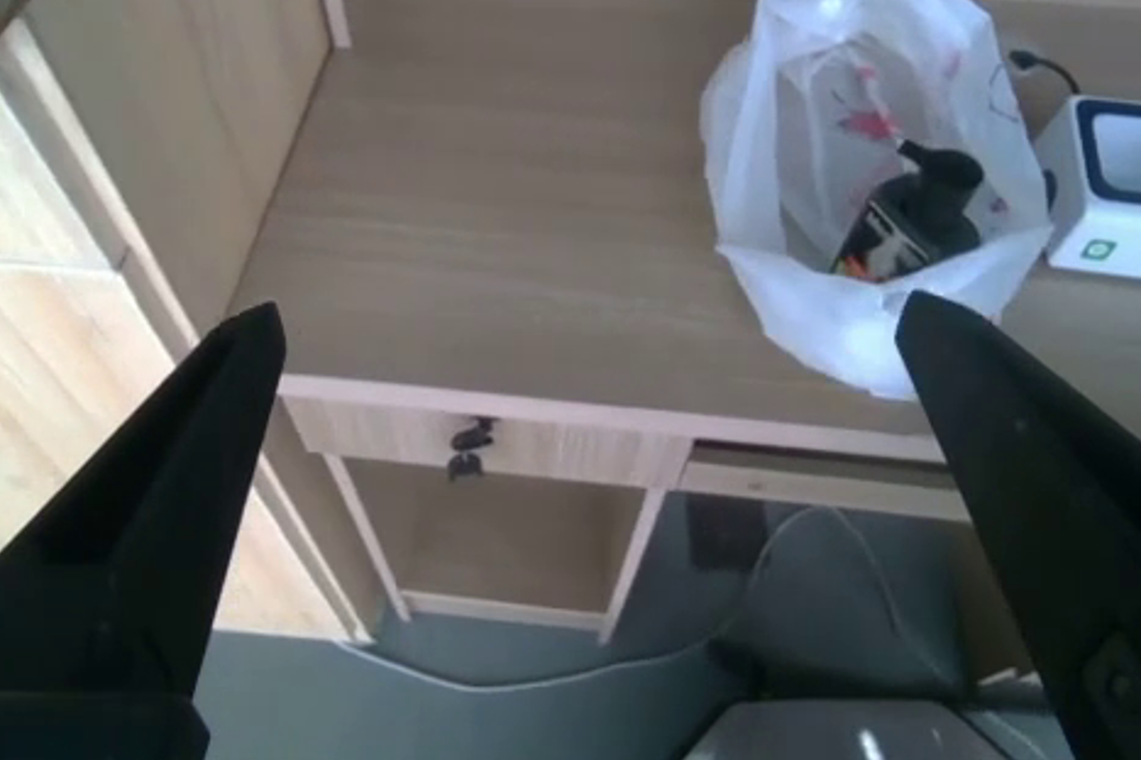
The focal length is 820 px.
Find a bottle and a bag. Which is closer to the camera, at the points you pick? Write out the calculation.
Bottle: at (912, 230), depth ≈ 44.8 cm
Bag: at (863, 72), depth ≈ 64.1 cm
Depths: 44.8 < 64.1
Closer: bottle
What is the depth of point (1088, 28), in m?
0.704
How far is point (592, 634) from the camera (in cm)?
109.5
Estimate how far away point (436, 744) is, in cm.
102.8
